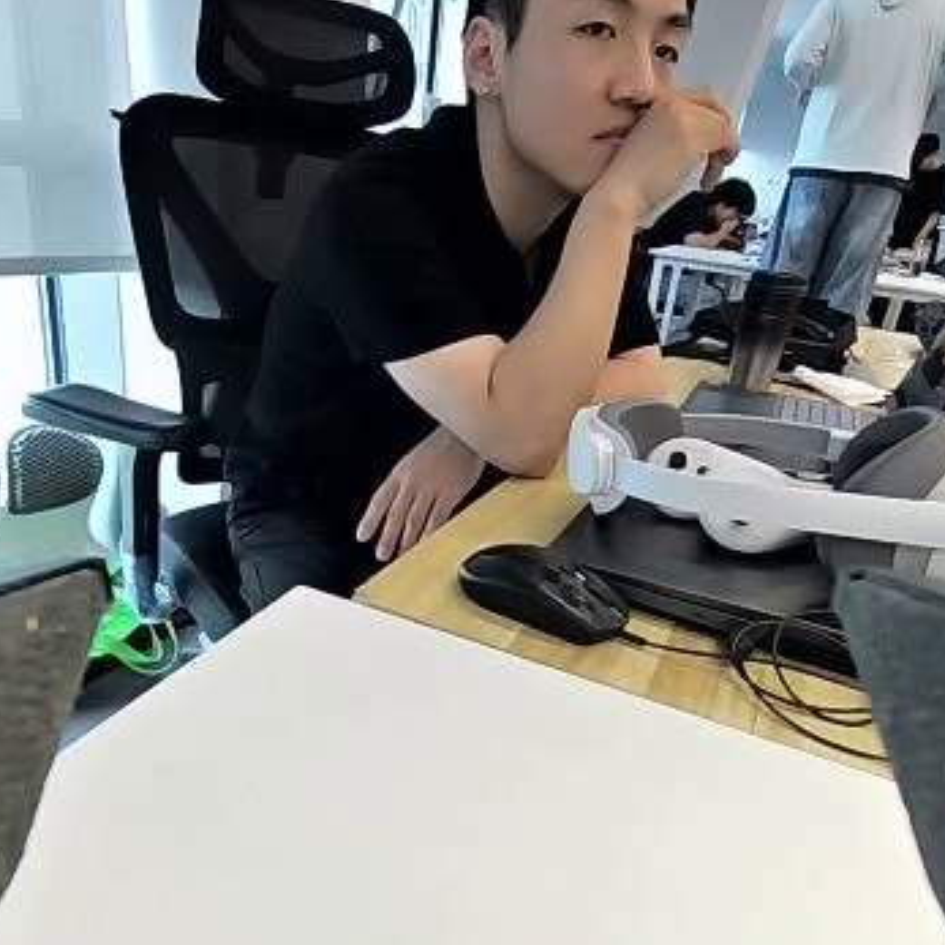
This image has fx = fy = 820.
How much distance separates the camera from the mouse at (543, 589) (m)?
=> The camera is 0.481 metres from the mouse at (543, 589).
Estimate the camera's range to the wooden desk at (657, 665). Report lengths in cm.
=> Roughly 46.3 centimetres.
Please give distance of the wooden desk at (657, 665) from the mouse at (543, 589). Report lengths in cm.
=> Somewhere around 7.8 centimetres.
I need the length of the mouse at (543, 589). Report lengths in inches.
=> I'd say 4.2 inches.
